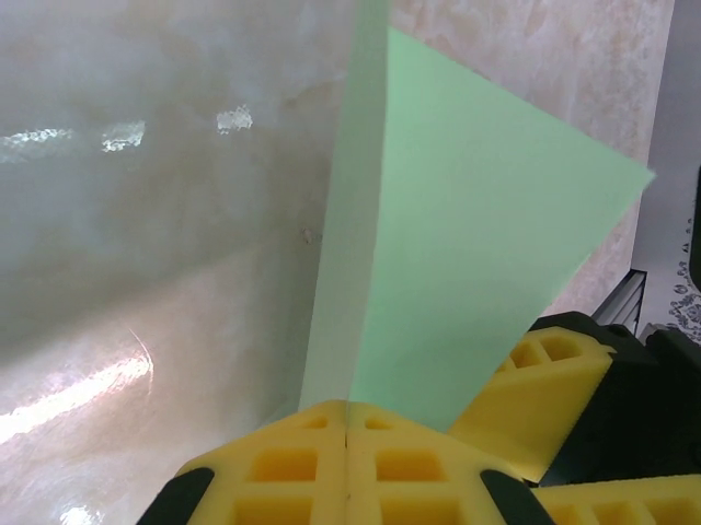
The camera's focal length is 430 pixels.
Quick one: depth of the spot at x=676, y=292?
approx. 587 mm
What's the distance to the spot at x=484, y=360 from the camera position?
approx. 105 mm
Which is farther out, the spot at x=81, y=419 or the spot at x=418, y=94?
the spot at x=81, y=419
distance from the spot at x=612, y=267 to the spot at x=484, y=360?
approx. 445 mm
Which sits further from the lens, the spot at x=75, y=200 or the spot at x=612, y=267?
the spot at x=612, y=267
